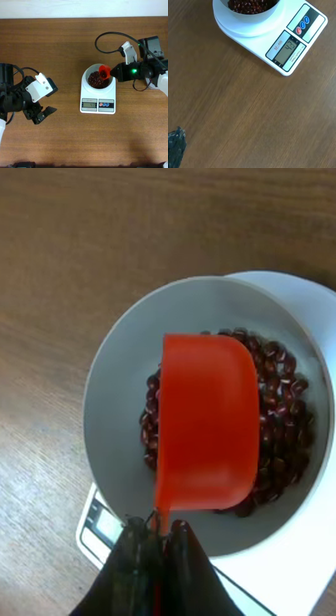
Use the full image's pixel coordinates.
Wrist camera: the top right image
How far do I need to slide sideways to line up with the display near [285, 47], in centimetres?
4 right
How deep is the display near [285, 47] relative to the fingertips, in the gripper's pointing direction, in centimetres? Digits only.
26
